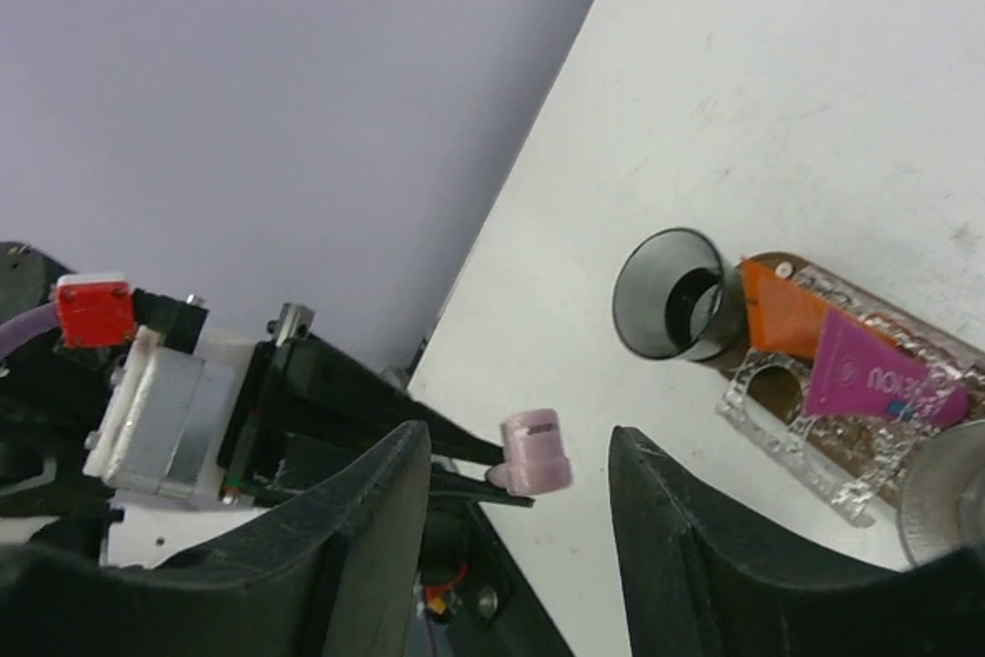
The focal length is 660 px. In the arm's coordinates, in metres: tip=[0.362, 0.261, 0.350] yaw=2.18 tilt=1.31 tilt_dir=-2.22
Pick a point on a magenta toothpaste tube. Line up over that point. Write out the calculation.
Magenta toothpaste tube: pixel (860, 379)
Going straight down, the gripper lands at: (977, 506)
Gap right in the image ≈ 0.001 m
Gap up in the image ≈ 0.048 m
Image right, in the arm's axes = (cos(yaw), sin(yaw)) = (cos(2.18), sin(2.18)) = (-0.572, 0.820)
Image up, in the arm's axes = (-sin(yaw), cos(yaw)) = (-0.820, -0.572)
Move = gap right * image right + gap up * image up = 0.001 * (-0.572, 0.820) + 0.048 * (-0.820, -0.572) = (-0.040, -0.027) m
Goal = tip + move = (0.362, 0.261) + (-0.040, -0.027) = (0.322, 0.234) m
Length of the move = sqrt((-0.040)^2 + (-0.027)^2) = 0.048 m
Lined up before the move (within 0.02 m)? 0.048 >= 0.02, so no
